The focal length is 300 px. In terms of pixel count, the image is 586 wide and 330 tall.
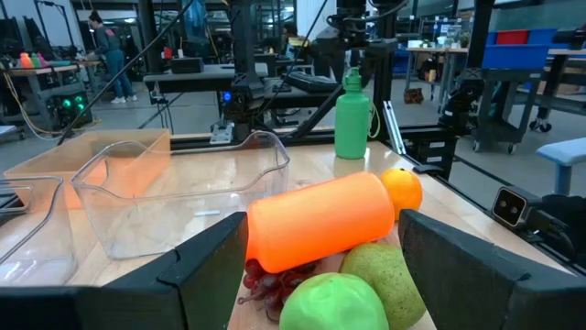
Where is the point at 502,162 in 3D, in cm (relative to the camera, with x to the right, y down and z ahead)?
(188.6, -4.8, 267.8)

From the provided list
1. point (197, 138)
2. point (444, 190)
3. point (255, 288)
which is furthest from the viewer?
point (197, 138)

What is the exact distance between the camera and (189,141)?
29.79 inches

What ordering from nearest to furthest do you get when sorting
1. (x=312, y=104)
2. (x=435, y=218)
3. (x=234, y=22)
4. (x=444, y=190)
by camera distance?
(x=435, y=218) < (x=444, y=190) < (x=234, y=22) < (x=312, y=104)

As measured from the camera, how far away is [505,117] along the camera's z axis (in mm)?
3149

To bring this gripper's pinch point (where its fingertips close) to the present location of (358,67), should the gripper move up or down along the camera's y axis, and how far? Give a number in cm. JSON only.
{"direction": "up", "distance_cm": 22.8}

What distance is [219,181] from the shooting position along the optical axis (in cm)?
56.9

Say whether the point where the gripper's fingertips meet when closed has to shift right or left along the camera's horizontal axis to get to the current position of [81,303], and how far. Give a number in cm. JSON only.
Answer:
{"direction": "left", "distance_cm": 3.6}

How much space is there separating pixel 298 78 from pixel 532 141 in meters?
3.239

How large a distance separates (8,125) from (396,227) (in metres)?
4.956

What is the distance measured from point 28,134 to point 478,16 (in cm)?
490.7

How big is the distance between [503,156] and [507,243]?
3022 mm

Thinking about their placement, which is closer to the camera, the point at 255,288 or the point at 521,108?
the point at 255,288

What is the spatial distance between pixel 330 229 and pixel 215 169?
0.402 meters

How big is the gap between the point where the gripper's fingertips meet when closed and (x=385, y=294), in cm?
16.5

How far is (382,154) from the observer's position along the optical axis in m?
0.693

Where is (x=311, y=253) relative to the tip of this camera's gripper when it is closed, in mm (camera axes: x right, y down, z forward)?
(5, 60, 167)

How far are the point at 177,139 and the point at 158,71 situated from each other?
0.505m

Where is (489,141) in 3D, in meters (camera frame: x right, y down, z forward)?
(2.012, -0.273, 3.049)

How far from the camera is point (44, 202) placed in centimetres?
46.9

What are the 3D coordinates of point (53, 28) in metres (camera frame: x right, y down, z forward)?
(-3.420, -1.965, 4.148)

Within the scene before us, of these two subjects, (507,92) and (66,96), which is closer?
(507,92)

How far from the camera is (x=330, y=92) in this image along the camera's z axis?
3.738ft

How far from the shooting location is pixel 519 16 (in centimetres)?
288.2

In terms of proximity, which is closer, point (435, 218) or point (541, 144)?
point (435, 218)

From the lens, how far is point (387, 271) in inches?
9.72

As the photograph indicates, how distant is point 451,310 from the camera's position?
77 millimetres
